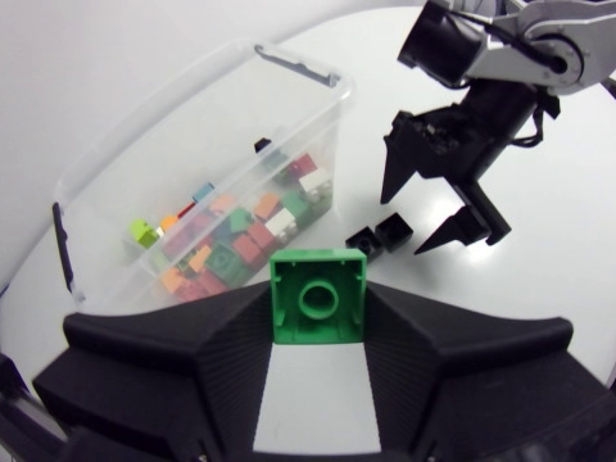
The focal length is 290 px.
**Of the two, the green brick at (318, 298) and the point at (498, 170), which is closest to the camera?**
In the depth comparison of the green brick at (318, 298) and the point at (498, 170), the closer one is the green brick at (318, 298).

**Can you measure the point at (484, 153) to the green brick at (318, 298), in cm? A rough figure will do.**
The distance of the point at (484, 153) from the green brick at (318, 298) is about 20 centimetres.

**Along the viewing direction, how far away is the point at (344, 266), in cm? A rough figure will do.**
The distance between the camera and the point at (344, 266) comes out to 10 centimetres.

**Between the point at (344, 266) and the point at (247, 281), how far is it, in cm? A rough figure will do.**
The segment joining the point at (247, 281) and the point at (344, 266) has a length of 25 centimetres.

